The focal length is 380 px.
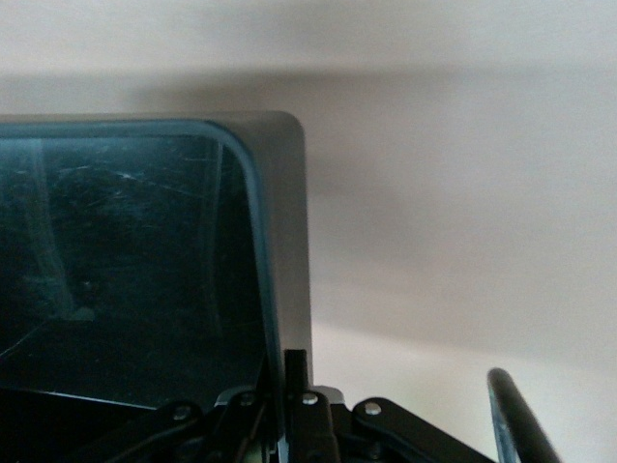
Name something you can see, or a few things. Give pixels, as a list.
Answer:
- box (284,241)

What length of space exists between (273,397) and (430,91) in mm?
231

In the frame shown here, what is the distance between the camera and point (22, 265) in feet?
0.832

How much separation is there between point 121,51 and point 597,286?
0.448 m

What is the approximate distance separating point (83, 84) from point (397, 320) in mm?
384

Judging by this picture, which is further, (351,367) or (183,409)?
(351,367)

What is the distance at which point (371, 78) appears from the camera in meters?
0.273

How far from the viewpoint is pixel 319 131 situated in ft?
1.006

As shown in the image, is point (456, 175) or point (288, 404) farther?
point (456, 175)

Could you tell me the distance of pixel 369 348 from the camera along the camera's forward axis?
42.7cm

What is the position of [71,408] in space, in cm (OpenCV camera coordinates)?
(-17.1, 12.7, 26.7)

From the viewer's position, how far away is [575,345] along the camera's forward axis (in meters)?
0.343

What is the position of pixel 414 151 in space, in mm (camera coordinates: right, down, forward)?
(83, -63, 292)

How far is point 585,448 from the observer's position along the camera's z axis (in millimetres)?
412

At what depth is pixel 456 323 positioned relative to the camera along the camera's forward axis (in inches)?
14.59

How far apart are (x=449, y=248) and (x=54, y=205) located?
30.0cm

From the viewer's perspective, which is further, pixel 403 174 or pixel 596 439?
pixel 596 439

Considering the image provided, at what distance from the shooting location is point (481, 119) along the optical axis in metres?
0.265
